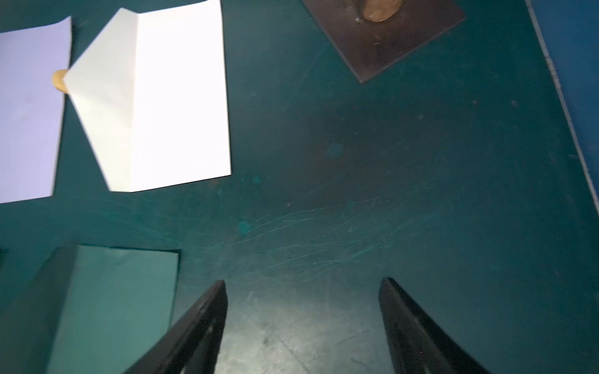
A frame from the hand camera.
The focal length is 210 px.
jaw alignment to the dark green envelope at (116, 307) (centimeters): 18 left, 11 down
